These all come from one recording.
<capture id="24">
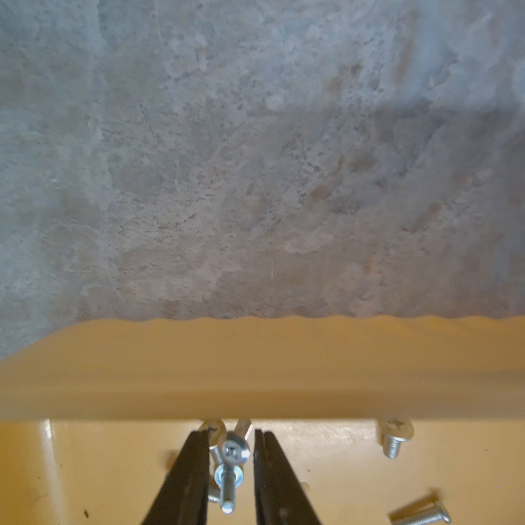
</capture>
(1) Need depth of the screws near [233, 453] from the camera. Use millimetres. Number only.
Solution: 114
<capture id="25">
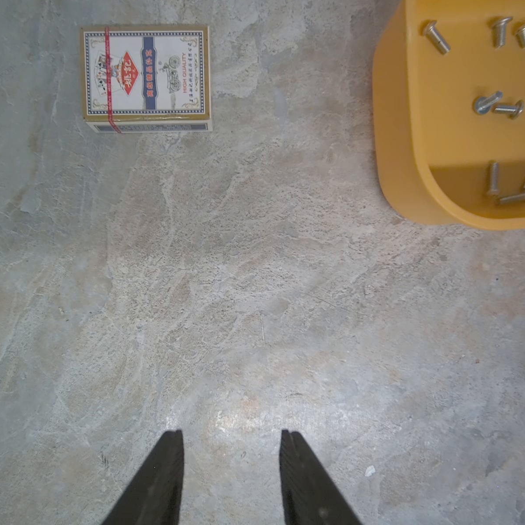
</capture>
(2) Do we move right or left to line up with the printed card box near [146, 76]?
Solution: left
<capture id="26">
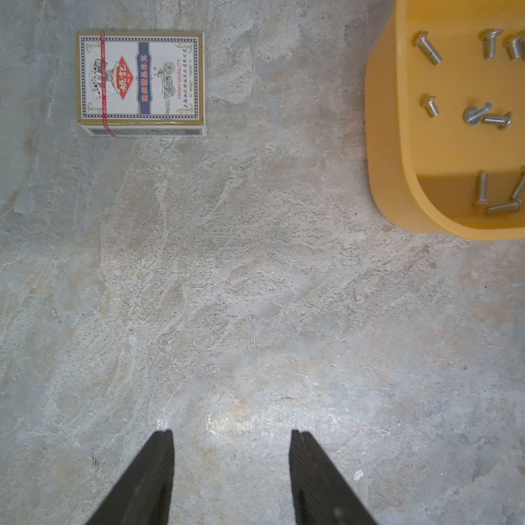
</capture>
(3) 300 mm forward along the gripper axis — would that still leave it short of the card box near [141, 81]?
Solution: No.
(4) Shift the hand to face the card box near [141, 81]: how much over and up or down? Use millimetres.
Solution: left by 63; up by 107
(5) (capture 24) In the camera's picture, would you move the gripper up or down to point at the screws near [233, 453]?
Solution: down
